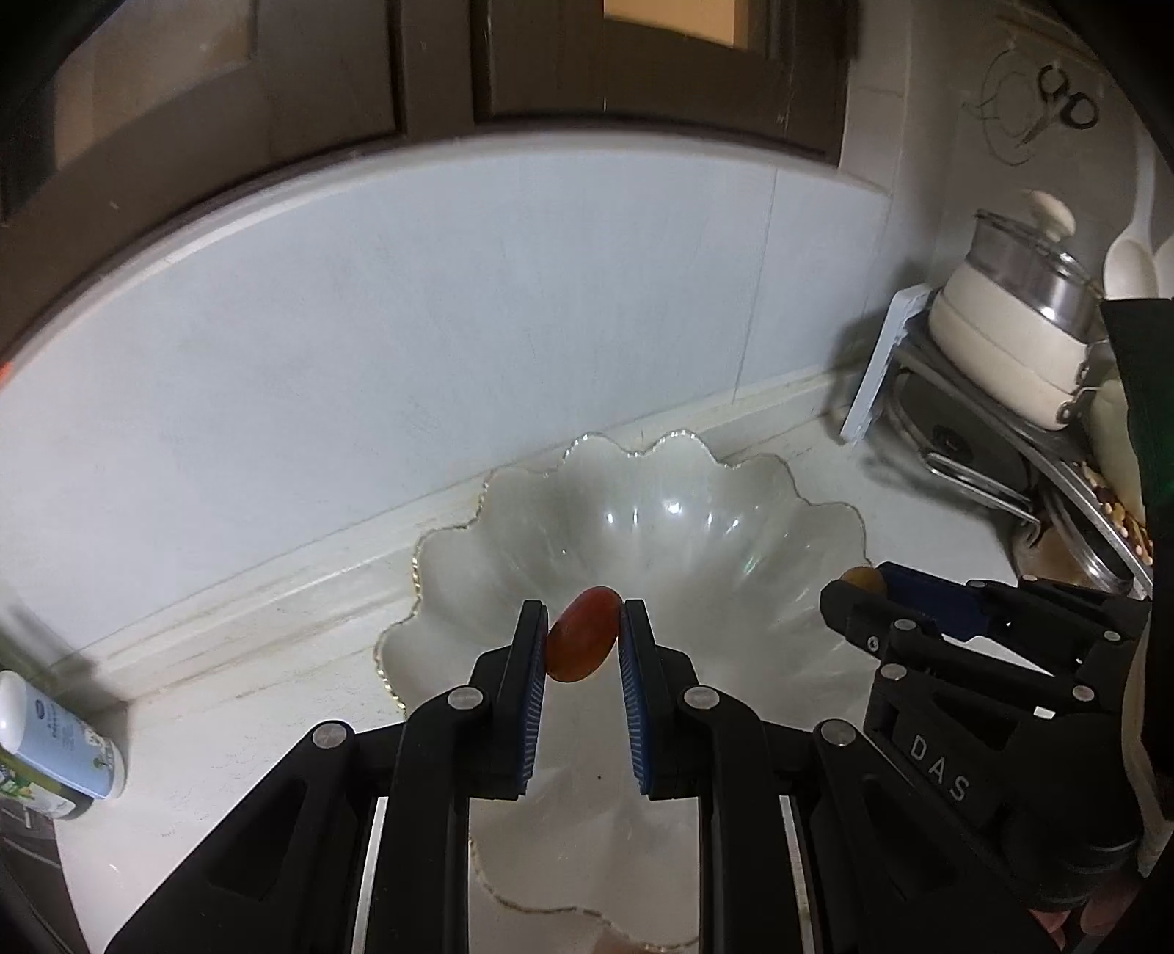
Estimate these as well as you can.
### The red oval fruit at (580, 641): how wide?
1.5 centimeters

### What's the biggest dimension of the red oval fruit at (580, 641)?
2.7 centimeters

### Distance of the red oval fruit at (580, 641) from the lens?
10.4 centimeters

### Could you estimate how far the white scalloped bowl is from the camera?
28.6 centimeters

